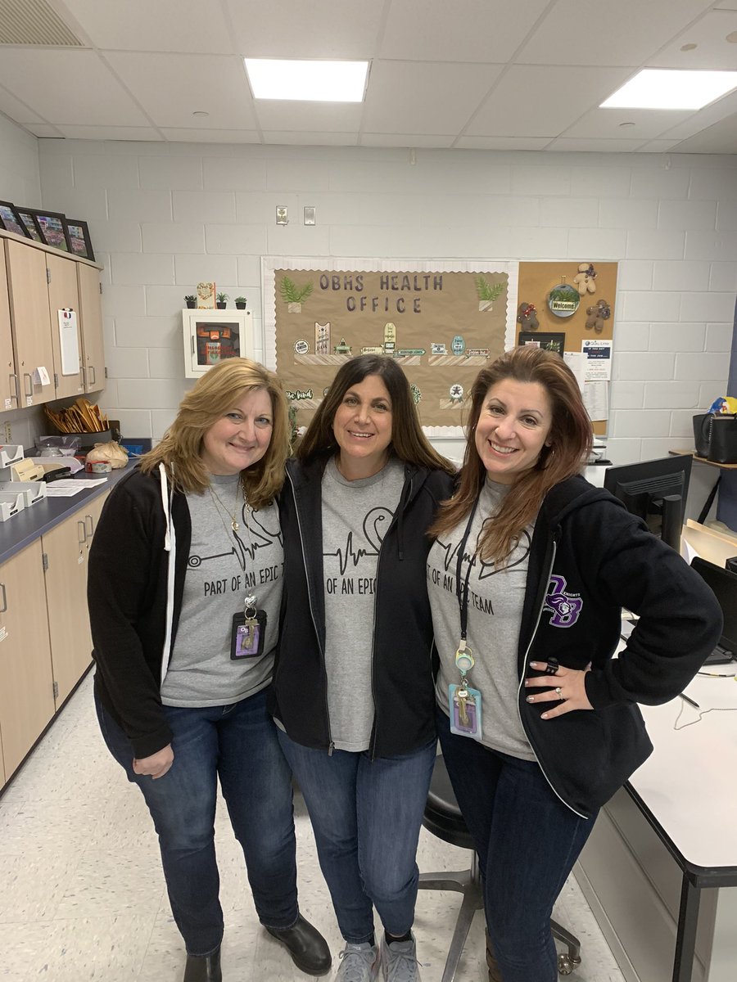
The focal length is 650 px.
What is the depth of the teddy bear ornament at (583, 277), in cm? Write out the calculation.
Edge pixels: (583, 262), (583, 296)
Actual span: about 22.8 cm
Span in pixels = 296 - 262 = 34 px
Distance from the camera = focal length * actual span / span in pixels = 650 * 22.8 / 34 = 435.9 cm
